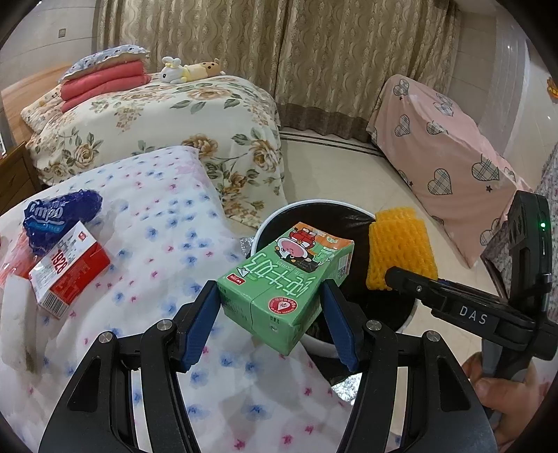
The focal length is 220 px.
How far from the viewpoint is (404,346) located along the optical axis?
0.200 ft

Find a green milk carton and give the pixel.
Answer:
[279, 275]

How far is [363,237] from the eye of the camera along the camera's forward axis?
295 millimetres

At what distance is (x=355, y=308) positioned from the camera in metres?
0.084

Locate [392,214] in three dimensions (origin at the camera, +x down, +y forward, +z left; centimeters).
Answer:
(-1.4, 17.6, -11.4)

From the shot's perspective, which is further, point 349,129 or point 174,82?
point 349,129

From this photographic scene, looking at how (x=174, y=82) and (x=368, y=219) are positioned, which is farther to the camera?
(x=174, y=82)

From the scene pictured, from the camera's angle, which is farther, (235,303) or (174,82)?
(174,82)

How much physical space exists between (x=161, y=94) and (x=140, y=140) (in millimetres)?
235

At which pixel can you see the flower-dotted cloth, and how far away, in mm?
(157, 227), 197 mm

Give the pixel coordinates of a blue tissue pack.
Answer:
[59, 216]

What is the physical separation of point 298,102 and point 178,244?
1916mm

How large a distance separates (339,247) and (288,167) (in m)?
1.231

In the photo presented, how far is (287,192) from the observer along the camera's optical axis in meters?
1.109

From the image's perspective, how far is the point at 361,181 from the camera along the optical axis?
1340 millimetres

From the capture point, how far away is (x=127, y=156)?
730 mm

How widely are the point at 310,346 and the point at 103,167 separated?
0.388 metres

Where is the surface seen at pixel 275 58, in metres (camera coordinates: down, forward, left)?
(-1.420, 1.381, -0.056)

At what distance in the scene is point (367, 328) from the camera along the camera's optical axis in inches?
2.74

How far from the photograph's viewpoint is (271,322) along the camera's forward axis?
0.092 m

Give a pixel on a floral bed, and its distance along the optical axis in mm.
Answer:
[157,115], 681 mm

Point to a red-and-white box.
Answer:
(66, 272)
